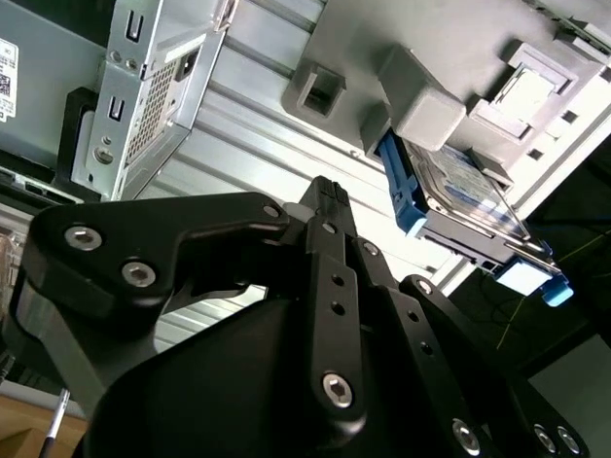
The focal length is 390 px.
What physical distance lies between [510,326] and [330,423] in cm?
181.6

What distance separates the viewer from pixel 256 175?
1.257 ft

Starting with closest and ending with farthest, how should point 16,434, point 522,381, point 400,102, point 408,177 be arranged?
point 522,381
point 400,102
point 408,177
point 16,434

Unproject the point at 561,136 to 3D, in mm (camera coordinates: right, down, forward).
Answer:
(233, -84, 348)

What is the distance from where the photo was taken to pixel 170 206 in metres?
0.094

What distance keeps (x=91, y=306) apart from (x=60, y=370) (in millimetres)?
15

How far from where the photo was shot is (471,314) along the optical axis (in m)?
1.587

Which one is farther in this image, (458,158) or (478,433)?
(458,158)

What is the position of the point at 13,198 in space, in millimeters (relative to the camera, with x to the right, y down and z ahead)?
(-162, -17, 209)

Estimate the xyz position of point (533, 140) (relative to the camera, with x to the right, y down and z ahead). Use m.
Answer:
(0.204, -0.079, 0.342)

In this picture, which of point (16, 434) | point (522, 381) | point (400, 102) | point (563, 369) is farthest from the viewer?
point (563, 369)

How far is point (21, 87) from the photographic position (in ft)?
0.605

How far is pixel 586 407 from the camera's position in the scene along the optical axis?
152.5cm

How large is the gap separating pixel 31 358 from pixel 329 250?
7.5cm

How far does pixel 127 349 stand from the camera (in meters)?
0.069

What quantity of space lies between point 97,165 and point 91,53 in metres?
0.052

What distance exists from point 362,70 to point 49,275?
30.2cm

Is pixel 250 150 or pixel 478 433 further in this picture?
pixel 250 150

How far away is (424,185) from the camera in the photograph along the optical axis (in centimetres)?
23.5

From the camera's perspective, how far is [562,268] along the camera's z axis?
4.701ft

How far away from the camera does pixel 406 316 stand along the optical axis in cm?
9.4

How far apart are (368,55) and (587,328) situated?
5.865 ft
